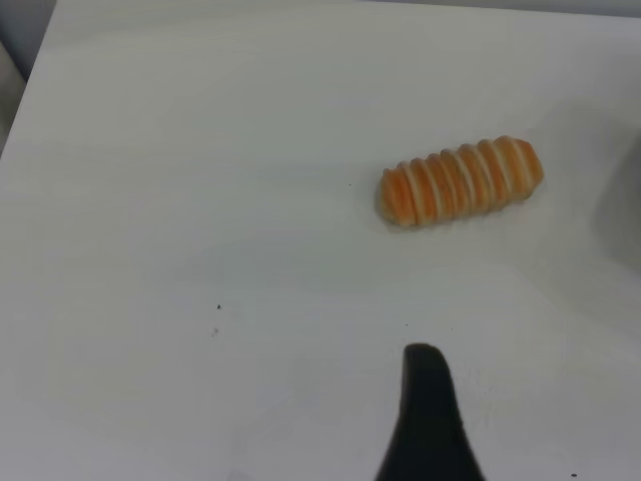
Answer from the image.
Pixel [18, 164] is 0.0 cm above the work surface.
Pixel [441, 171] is 3.9 cm above the work surface.
